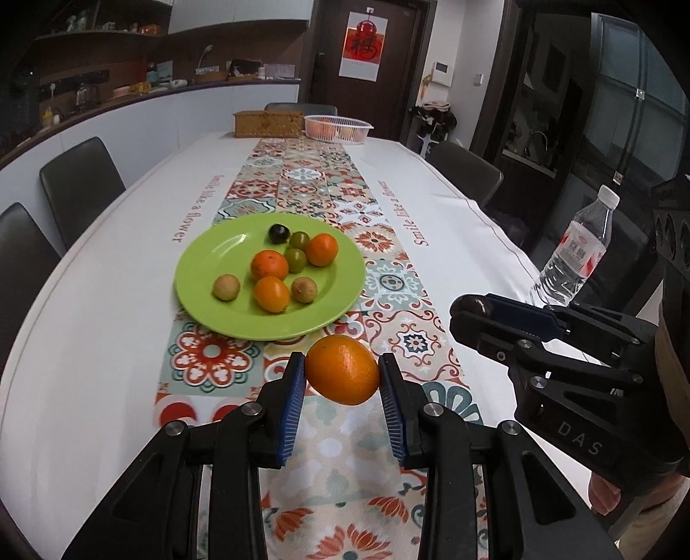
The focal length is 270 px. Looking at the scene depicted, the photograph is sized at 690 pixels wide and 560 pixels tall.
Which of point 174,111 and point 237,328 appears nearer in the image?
point 237,328

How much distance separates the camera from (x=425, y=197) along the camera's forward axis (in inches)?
22.56

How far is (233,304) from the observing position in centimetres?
25.6

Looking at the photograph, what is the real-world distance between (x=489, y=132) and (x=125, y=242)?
2077 millimetres

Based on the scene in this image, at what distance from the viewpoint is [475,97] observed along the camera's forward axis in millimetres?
1384

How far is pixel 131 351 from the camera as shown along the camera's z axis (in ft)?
0.651

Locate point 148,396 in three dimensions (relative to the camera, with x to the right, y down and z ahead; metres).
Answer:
(-0.170, 0.091, 0.173)

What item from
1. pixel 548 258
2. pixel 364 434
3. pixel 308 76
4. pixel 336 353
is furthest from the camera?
pixel 308 76

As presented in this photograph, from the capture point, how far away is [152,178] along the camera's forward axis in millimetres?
505

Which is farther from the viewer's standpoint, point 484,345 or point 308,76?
point 308,76

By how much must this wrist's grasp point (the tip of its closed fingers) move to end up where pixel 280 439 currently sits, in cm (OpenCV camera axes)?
(-1.8, 1.0, -6.1)

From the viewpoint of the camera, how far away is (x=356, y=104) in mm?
1909

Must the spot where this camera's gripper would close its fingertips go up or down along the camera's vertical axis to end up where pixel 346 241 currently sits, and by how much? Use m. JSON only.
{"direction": "up", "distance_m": 0.102}

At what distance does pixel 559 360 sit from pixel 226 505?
0.124 m

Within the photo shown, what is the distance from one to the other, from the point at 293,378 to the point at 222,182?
1.734ft

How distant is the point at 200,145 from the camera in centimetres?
72.8

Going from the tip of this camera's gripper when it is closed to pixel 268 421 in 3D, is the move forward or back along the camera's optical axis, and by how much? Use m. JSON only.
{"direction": "back", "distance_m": 0.054}

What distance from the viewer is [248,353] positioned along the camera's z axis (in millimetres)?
227

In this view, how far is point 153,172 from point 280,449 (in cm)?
78.2

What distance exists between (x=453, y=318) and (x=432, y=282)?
0.687ft

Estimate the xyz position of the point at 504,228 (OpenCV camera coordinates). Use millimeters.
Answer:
(1358, -535, 1879)

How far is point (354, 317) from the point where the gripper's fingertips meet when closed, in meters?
0.147

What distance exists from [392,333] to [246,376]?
0.488ft

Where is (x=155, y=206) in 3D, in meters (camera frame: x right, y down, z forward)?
(-0.361, -0.168, 0.400)

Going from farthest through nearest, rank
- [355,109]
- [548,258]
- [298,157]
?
[355,109] → [548,258] → [298,157]

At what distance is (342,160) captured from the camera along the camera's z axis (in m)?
0.679
